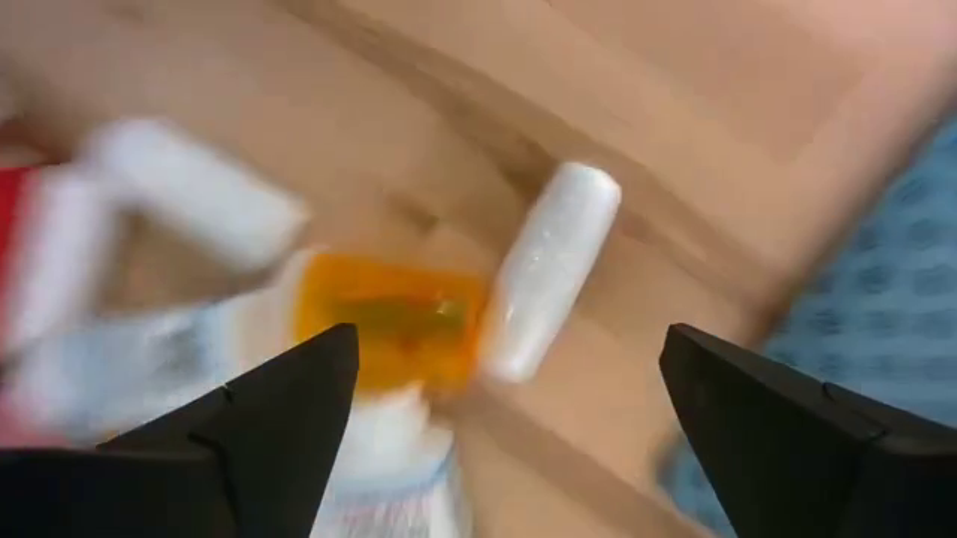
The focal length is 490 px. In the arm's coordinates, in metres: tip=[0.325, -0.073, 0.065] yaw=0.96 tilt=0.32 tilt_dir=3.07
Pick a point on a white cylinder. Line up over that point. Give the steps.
White cylinder: at (549, 260)
Going straight down, the gripper lands at: (539, 297)
Error right in the picture ≈ 0.004 m
Error up in the picture ≈ 0.016 m
Picture right, in the arm's axes = (cos(yaw), sin(yaw)) = (cos(0.96), sin(0.96)) = (0.574, 0.819)
Picture up, in the arm's axes = (-sin(yaw), cos(yaw)) = (-0.819, 0.574)
Move = error right * picture right + error up * picture up = 0.004 * (0.574, 0.819) + 0.016 * (-0.819, 0.574) = (-0.011, 0.012) m
Target = tip + move = (0.325, -0.073) + (-0.011, 0.012) = (0.314, -0.061) m
Length of the move = sqrt((-0.011)^2 + 0.012^2) = 0.016 m
Lined up already (within 0.02 m)? 0.016 < 0.02, so yes
